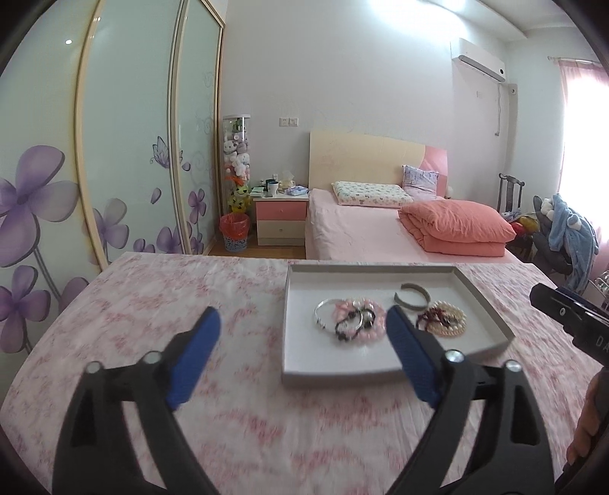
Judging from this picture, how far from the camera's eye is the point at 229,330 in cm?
28.7

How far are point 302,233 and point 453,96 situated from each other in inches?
89.96

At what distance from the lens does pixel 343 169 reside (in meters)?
2.09

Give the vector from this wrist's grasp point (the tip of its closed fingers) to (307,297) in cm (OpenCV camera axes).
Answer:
(0.7, 4.1, 22.7)

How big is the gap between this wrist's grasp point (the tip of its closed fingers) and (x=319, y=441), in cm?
14.8

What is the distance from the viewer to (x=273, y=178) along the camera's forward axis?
7.143 ft

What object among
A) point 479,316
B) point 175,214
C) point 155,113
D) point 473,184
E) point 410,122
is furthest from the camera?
point 473,184

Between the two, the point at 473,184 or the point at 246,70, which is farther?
the point at 473,184

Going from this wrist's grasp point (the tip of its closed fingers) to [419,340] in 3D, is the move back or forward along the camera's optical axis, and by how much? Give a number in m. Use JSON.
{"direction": "back", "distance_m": 0.052}

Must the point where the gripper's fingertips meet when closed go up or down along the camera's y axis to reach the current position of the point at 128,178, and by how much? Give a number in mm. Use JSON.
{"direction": "up", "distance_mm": 368}

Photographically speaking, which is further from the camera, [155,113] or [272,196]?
[272,196]

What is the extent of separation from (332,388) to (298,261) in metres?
0.28

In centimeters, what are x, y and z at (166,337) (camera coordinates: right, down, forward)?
(-18.4, 12.0, 26.0)

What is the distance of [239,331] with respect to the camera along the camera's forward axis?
28.6 centimetres

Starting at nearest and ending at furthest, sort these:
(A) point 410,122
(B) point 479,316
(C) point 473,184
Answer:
(B) point 479,316
(A) point 410,122
(C) point 473,184

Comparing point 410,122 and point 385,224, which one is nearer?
point 385,224

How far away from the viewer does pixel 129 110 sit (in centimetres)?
72.9

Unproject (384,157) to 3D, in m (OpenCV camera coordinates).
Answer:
(0.782, -0.882, 2.046)

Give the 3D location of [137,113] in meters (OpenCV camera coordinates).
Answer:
(-0.831, -0.675, 0.799)

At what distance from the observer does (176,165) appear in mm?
1272

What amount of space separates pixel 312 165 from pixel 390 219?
920 mm

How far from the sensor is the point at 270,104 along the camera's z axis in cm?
186.8

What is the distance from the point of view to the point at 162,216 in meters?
1.21

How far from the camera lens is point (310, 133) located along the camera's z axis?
1968 millimetres

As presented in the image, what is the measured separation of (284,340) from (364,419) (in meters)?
0.14

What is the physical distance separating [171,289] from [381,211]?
1603 mm

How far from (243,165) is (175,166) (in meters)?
0.76
